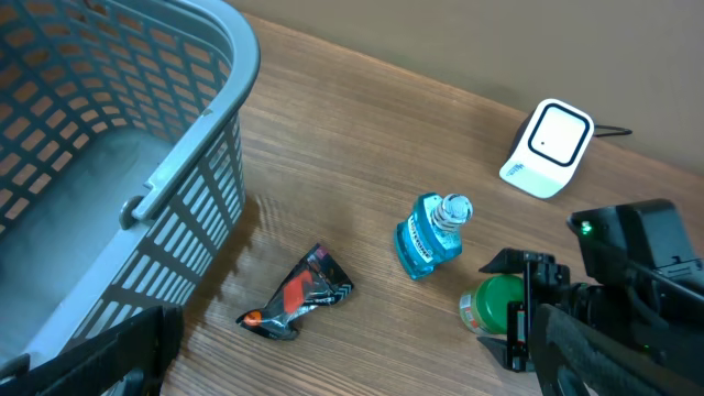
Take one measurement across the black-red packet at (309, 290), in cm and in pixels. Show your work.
Real size ≈ 12.3 cm
Edge pixels: (263, 334), (337, 265)
Apparent size = √((337 − 263)² + (334 − 265)²) = 101 px
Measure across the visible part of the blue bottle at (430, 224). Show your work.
Real size ≈ 7.0 cm
Edge pixels: (416, 202), (451, 257)
Apparent size = √((451 − 416)² + (257 − 202)²) = 65 px
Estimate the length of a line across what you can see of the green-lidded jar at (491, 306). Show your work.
Real size ≈ 6.2 cm
Edge pixels: (491, 278), (491, 333)
Apparent size = 333 − 278 = 55 px
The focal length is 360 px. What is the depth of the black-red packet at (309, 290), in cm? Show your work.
Depth = focal length × real size ÷ apparent size = 360 × 12.3 ÷ 101 = 43.8 cm
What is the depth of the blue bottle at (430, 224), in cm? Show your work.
Depth = focal length × real size ÷ apparent size = 360 × 7.0 ÷ 65 = 38.8 cm
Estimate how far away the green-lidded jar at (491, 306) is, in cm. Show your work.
Depth = focal length × real size ÷ apparent size = 360 × 6.2 ÷ 55 = 40.6 cm
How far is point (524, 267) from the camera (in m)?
0.380
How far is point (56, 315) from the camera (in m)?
0.185
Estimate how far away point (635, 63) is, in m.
0.513
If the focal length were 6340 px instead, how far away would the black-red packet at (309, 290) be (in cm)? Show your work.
Depth = focal length × real size ÷ apparent size = 6340 × 12.3 ÷ 101 = 772.1 cm
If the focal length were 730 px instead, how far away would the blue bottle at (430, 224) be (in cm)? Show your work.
Depth = focal length × real size ÷ apparent size = 730 × 7.0 ÷ 65 = 78.6 cm
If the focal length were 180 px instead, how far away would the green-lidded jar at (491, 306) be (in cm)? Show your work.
Depth = focal length × real size ÷ apparent size = 180 × 6.2 ÷ 55 = 20.3 cm
